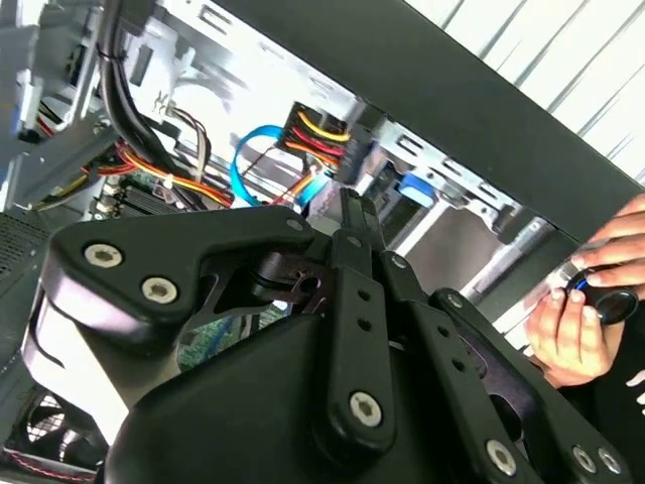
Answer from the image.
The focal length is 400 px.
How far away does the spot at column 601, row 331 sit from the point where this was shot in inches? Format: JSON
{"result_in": 15.6}
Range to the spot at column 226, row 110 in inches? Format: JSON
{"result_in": 12.9}
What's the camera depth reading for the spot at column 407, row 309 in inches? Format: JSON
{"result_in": 4.0}
